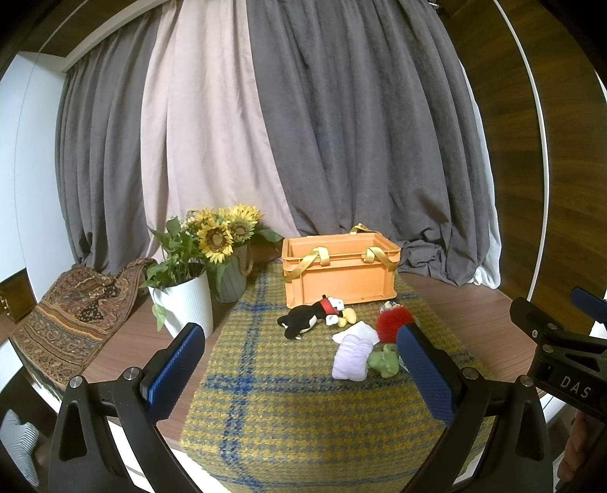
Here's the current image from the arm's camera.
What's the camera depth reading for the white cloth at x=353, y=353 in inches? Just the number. 13.6
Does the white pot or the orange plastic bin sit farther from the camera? orange plastic bin
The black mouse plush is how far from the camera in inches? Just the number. 18.4
